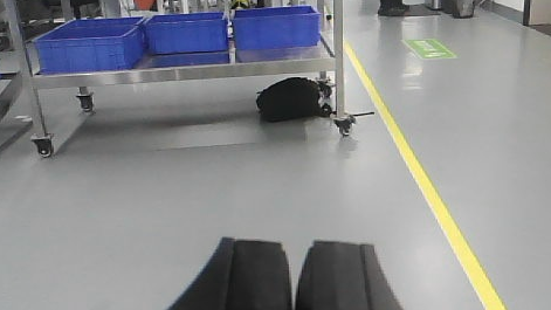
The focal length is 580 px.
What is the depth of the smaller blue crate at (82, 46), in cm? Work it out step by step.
True size ≈ 48.1 cm
Edge pixels: (38, 49), (144, 42)
Size in the image = √((144 - 38)² + (49 - 42)²) = 106 px
Distance from the camera = focal length · true size / size in the image = 580 · 48.1 / 106 = 263.2 cm
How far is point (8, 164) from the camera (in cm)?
261.6
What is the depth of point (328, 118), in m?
2.958
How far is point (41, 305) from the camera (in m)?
1.641
